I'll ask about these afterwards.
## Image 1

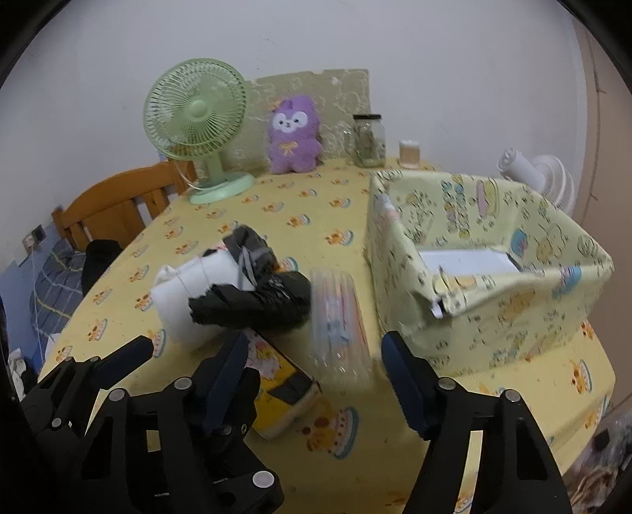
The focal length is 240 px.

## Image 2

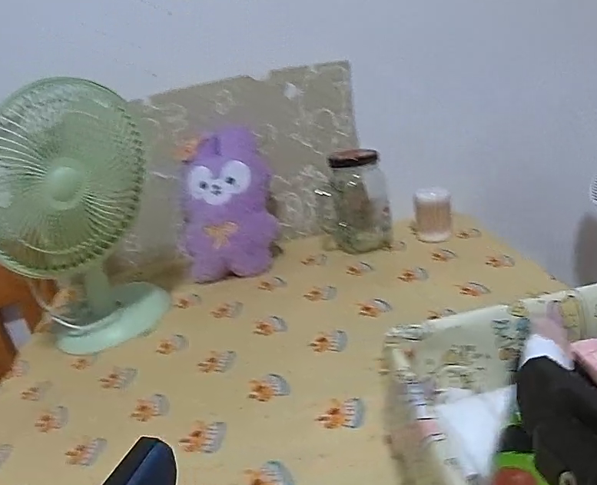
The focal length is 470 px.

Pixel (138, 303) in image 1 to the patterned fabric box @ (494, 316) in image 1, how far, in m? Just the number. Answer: 0.354
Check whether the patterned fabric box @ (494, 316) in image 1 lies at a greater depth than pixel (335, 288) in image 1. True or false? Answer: False
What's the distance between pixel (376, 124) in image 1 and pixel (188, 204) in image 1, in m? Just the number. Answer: 0.496
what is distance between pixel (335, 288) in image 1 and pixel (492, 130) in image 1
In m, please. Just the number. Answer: 0.830
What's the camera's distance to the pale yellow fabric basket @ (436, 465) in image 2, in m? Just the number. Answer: 0.179
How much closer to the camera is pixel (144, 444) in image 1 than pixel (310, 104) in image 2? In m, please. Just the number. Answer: 0.682
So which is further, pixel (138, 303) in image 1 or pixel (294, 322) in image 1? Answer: pixel (138, 303) in image 1
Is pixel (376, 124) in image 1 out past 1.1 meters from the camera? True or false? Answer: False
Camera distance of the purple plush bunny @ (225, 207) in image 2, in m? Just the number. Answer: 0.663
